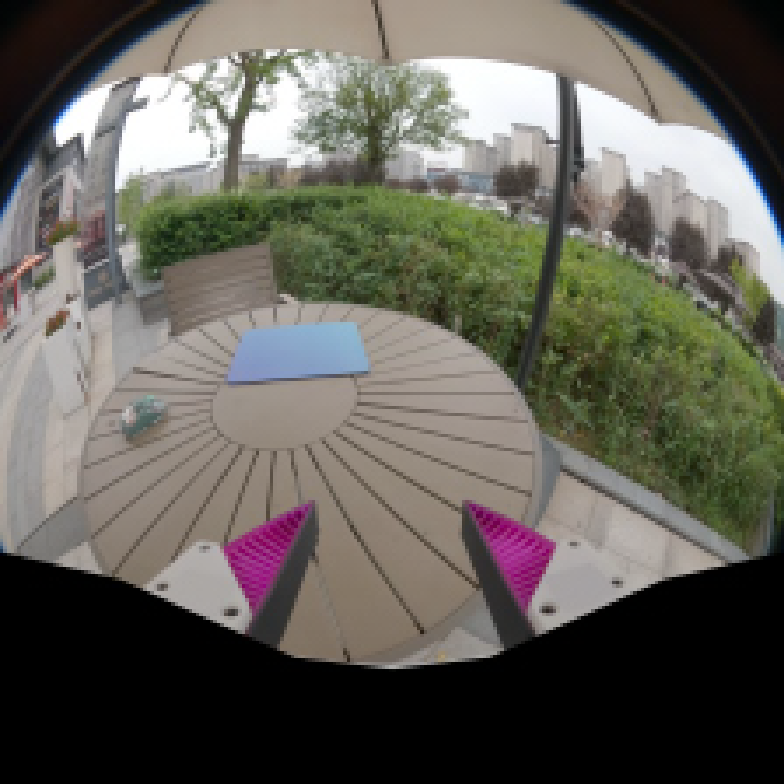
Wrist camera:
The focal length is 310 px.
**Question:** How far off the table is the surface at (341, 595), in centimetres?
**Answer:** 0.0 centimetres

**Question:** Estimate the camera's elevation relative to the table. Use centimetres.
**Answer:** 29.5 centimetres

